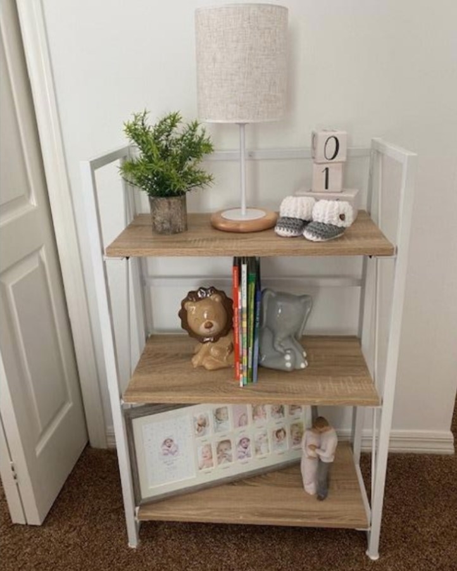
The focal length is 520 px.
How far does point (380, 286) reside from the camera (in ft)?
4.80

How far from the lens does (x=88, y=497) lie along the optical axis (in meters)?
1.55

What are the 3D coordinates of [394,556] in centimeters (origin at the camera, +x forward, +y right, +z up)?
(134, 43, -70)

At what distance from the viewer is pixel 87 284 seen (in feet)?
5.08

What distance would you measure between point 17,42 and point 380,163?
957mm

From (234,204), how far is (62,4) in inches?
25.7

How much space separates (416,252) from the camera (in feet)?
4.74

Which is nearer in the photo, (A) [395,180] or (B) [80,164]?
(B) [80,164]

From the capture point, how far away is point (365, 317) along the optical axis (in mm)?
1479

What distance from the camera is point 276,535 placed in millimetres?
1412

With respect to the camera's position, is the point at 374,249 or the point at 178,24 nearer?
the point at 374,249

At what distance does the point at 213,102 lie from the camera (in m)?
1.07

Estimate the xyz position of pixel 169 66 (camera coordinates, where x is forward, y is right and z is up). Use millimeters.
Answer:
(1312, -150, 556)

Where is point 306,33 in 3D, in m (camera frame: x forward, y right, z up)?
(1.26, 0.19, 0.62)

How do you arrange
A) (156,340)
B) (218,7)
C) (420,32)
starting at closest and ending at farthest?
(218,7)
(420,32)
(156,340)

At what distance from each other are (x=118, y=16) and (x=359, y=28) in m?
0.59

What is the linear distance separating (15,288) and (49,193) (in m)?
0.30

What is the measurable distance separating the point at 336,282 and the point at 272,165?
373 millimetres

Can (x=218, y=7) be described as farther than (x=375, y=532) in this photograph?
No

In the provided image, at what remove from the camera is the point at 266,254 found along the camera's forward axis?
105 centimetres

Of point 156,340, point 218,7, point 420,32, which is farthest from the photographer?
point 156,340

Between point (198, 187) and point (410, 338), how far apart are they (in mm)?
773

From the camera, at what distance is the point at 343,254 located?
1.05m
